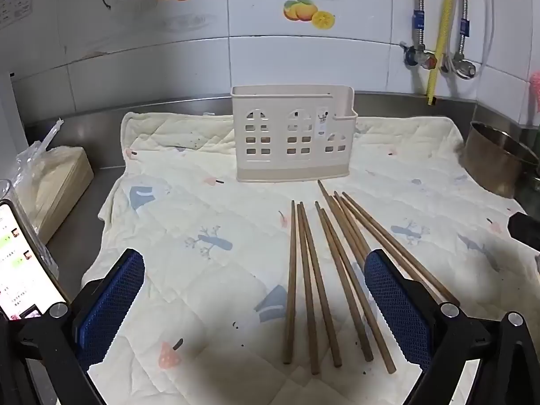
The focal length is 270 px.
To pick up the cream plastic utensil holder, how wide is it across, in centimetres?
18.6

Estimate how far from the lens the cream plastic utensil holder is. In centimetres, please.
39.5

